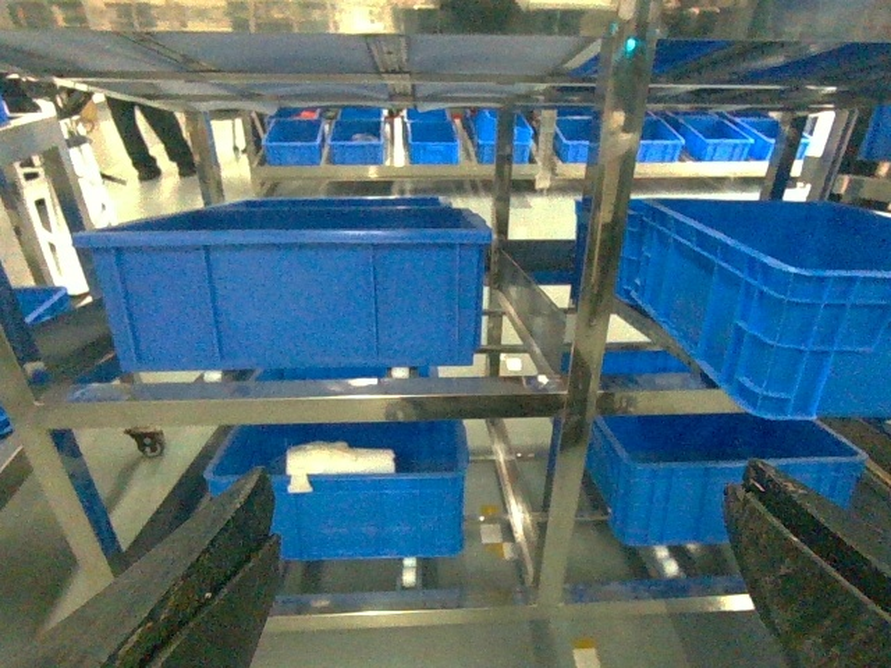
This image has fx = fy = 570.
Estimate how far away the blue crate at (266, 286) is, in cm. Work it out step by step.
Actual size ≈ 44.0 cm
Edges: (103, 290), (480, 283)
Apparent size = √((480 - 103)² + (290 - 283)²) = 377 px
Distance from the camera = focal length × actual size / apparent size = 570 × 44.0 / 377 = 66.5 cm
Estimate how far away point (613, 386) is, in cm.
69.4
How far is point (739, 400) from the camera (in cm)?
60.7
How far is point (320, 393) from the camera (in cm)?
65.8
